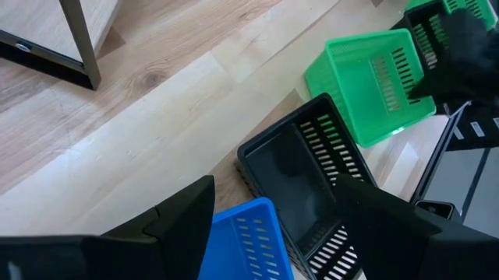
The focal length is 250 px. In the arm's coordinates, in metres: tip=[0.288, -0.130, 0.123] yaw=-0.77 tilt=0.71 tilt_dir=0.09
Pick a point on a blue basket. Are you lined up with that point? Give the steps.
Blue basket: pixel (242, 241)
Going straight down, the gripper lands at: (191, 186)
Error right in the picture ≈ 0.045 m
Error up in the picture ≈ -0.049 m
Picture right, in the arm's axes = (cos(yaw), sin(yaw)) = (cos(-0.77), sin(-0.77)) = (0.718, -0.696)
Picture up, in the arm's axes = (-sin(yaw), cos(yaw)) = (0.696, 0.718)
Move = error right · picture right + error up · picture up = 0.045 · (0.718, -0.696) + (-0.049) · (0.696, 0.718) = (-0.002, -0.067) m
Goal = tip + move = (0.288, -0.130) + (-0.002, -0.067) = (0.286, -0.197) m
Length of the move = √((-0.002)² + (-0.067)²) = 0.067 m
Lined up (within 0.02 m)? 0.067 ≥ 0.02, so no
